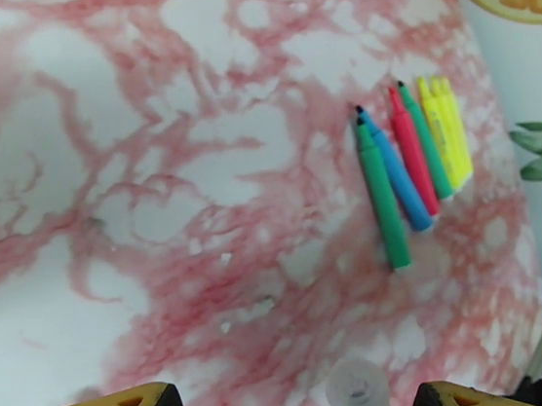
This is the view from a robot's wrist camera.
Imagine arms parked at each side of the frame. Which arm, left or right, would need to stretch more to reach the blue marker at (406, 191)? left
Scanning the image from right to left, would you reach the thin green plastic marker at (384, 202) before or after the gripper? before
